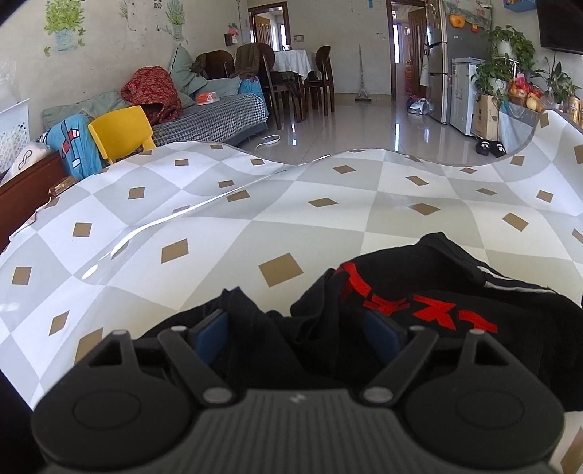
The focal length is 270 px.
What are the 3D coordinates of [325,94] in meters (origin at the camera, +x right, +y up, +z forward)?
(0.320, 1.796, 2.739)

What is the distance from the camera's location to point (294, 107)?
8.335 ft

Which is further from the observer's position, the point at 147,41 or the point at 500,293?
the point at 147,41

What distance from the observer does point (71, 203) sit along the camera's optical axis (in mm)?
497

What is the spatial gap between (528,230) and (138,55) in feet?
7.66

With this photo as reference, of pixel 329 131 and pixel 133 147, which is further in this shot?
pixel 329 131

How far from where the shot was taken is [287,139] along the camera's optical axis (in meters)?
1.97

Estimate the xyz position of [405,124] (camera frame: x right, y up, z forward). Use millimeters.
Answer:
(1139, 1345, 2492)

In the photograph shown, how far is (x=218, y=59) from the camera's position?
191.6cm

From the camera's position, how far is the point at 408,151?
1.73 metres

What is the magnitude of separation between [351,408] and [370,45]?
515.9cm

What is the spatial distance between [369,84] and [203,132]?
12.917 ft

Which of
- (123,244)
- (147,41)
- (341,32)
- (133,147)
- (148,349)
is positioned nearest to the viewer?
(148,349)

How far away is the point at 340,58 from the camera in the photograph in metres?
3.79

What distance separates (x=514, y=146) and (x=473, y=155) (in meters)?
0.34

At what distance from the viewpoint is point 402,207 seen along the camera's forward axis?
0.42m

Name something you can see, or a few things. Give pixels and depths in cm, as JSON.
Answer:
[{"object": "black garment", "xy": [419, 292], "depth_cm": 21.6}, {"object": "checked table cover", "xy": [219, 219], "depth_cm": 43.4}]

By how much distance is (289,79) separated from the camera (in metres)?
2.24
